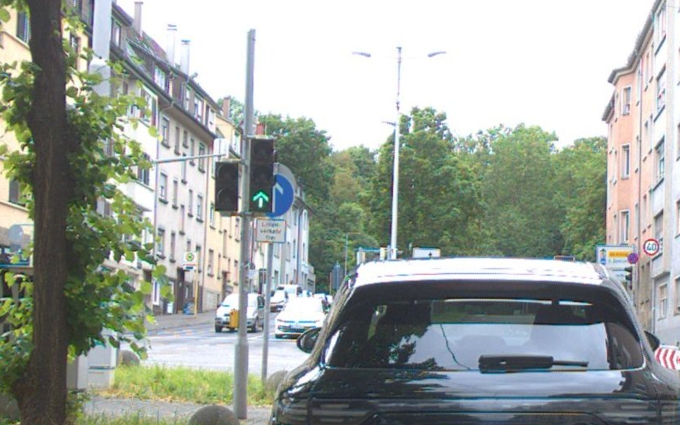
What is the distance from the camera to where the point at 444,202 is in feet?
203

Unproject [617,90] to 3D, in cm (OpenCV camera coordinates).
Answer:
(1380, -580, 6596)

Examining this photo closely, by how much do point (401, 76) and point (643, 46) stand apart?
16439 mm

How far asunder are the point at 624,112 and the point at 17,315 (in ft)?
186

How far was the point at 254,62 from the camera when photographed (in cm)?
1589

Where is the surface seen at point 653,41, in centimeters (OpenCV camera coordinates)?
(1270, -666, 5371)

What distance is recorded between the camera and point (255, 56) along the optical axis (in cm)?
1595

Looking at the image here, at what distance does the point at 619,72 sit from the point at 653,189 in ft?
42.6

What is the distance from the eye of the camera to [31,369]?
1017cm

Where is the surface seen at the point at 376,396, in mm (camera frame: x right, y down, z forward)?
(140, 675, 5161)

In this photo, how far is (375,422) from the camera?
5.22m

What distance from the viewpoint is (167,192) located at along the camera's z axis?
253 feet

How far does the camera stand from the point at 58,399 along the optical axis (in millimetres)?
10166

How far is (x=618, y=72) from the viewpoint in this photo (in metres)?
64.9

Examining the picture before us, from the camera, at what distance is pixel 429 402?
5.22 metres

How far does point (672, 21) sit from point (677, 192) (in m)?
6.61

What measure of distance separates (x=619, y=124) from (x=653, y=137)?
7.93 m
